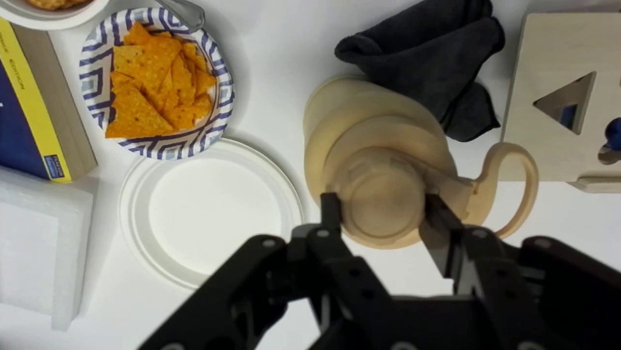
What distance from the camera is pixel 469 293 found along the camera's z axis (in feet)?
0.34

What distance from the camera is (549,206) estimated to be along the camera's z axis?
43.7cm

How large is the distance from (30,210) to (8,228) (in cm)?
4.3

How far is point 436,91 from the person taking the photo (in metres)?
0.35

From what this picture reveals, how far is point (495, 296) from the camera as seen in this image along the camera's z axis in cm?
8.7

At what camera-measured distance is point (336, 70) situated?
38.5 cm

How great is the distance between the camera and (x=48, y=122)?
363 mm

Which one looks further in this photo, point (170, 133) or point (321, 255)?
point (170, 133)

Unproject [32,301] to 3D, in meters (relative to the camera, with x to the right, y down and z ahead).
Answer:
(-0.347, 0.158, 0.449)

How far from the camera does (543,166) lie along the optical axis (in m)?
0.29

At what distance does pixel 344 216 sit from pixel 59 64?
0.39m

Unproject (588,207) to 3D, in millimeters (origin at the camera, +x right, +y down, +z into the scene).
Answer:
(340, 40, 437)

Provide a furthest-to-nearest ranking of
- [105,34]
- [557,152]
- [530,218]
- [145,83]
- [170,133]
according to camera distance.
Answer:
[530,218] > [170,133] > [145,83] > [105,34] > [557,152]

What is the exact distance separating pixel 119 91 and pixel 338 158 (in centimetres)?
29.7

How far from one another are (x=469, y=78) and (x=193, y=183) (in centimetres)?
32.7

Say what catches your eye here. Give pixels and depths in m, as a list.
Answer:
- round lid [383, 207]: 0.154 m
- tan bottle [376, 103]: 0.201 m

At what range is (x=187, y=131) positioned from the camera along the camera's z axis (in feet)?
1.32

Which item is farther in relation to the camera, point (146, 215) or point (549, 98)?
point (146, 215)
